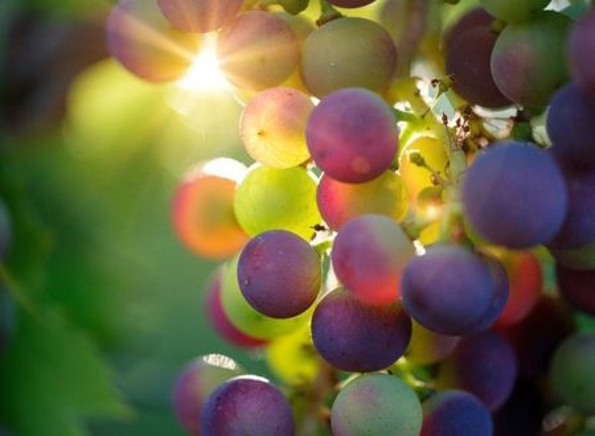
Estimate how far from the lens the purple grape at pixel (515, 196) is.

22 cm

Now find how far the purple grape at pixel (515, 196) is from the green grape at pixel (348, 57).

4 cm

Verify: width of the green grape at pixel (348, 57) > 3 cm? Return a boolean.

false

